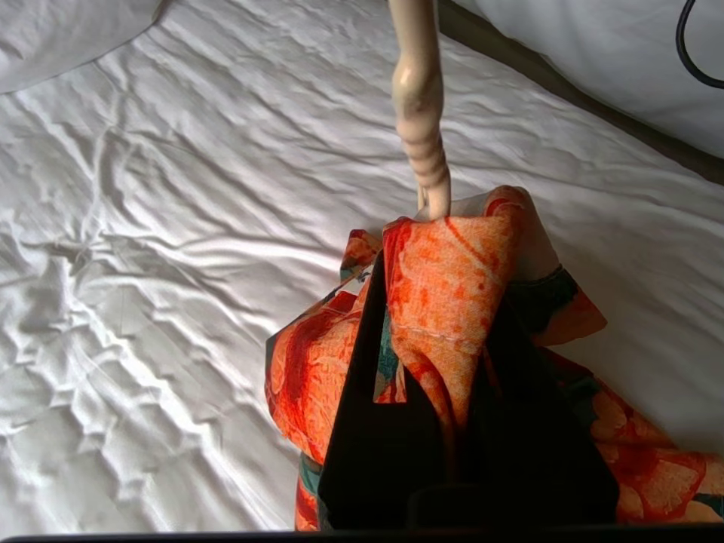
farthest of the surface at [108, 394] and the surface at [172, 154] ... the surface at [172, 154]
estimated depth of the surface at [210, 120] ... 704 mm
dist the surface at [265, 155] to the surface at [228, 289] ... 206 mm
